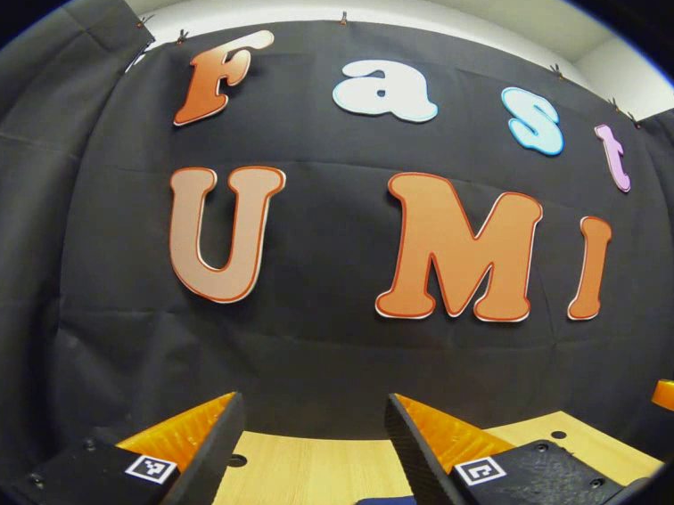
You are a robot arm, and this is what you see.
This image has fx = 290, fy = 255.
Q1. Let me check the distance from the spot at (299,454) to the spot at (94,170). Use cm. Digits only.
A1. 96.6

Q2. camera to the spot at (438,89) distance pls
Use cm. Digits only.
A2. 60.1

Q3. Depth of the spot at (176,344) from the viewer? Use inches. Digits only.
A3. 22.3

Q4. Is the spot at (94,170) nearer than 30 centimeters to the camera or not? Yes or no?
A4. No.

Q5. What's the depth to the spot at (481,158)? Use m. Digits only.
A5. 0.572

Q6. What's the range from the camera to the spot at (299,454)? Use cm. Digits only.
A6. 50.0

